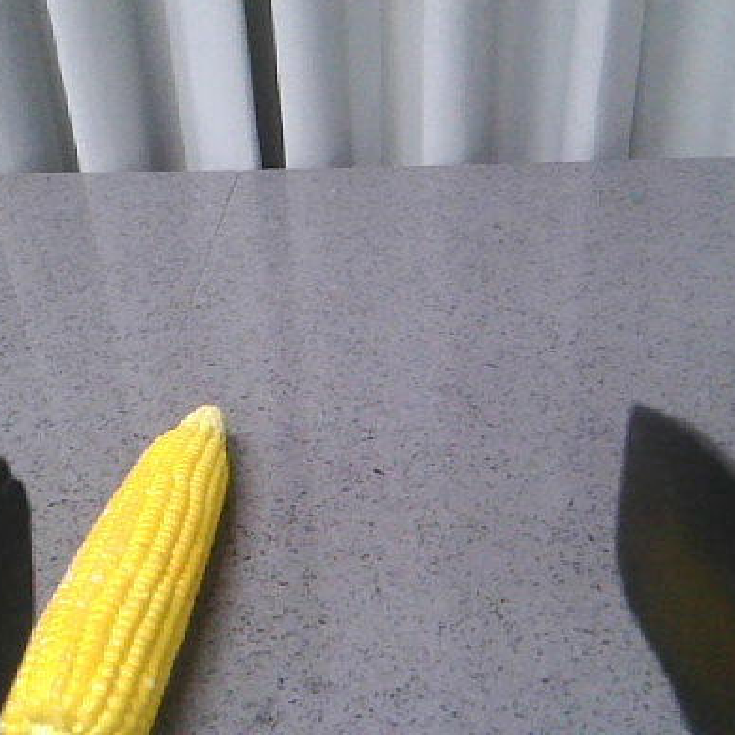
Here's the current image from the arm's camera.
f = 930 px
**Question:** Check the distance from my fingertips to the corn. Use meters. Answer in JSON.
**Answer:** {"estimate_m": 0.236}

